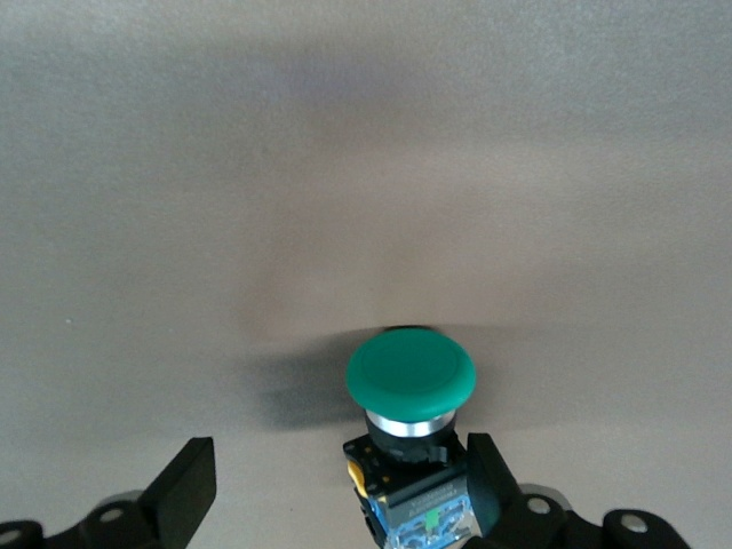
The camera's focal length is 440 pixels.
With respect to the gripper tips, the lateral displacement of the green-capped button seen at [410, 374] is 0.022 meters right.
To line the gripper up with the green-capped button seen at [410, 374] in its own frame, it must move 0.038 meters up.
Judging by eye, the green-capped button seen at [410, 374] is 0.127 meters from the camera.
